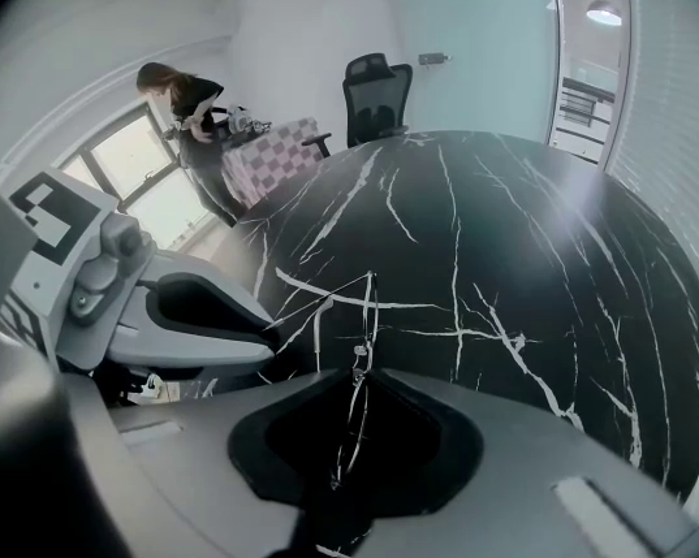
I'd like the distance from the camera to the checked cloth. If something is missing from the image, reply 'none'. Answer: Roughly 1109 mm.
